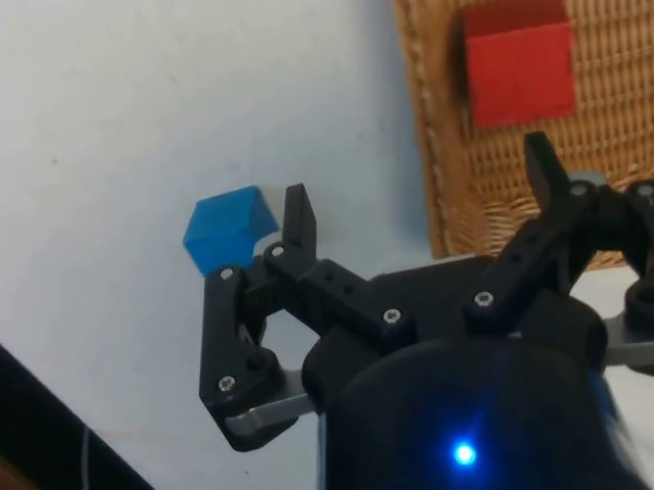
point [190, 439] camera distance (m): 0.66
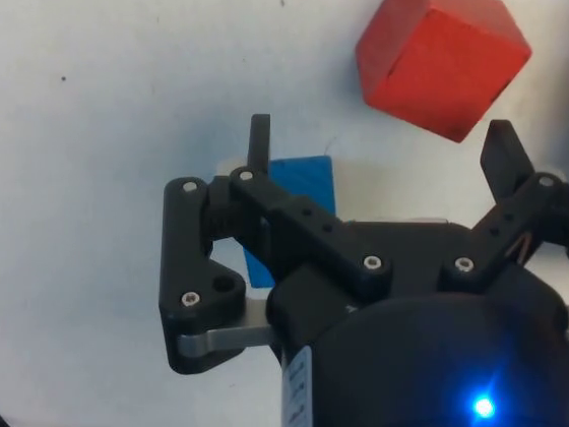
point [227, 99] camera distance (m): 0.31
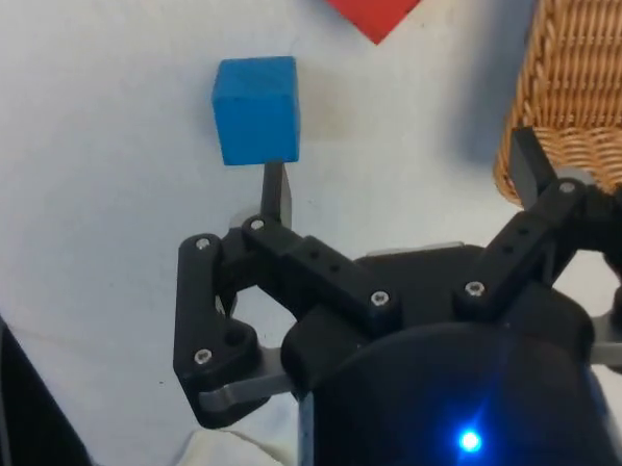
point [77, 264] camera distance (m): 0.54
